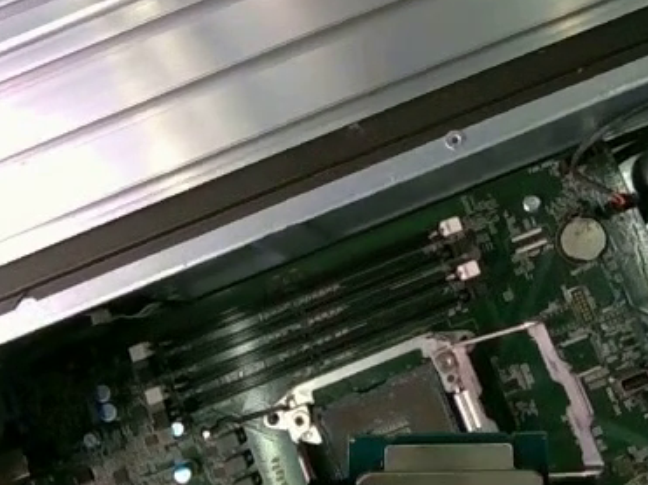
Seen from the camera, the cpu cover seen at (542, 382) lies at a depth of 0.305 meters.
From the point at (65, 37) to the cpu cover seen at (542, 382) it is 0.303 meters.
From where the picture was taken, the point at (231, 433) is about 0.317 meters away.
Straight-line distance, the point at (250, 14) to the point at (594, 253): 0.213 meters.
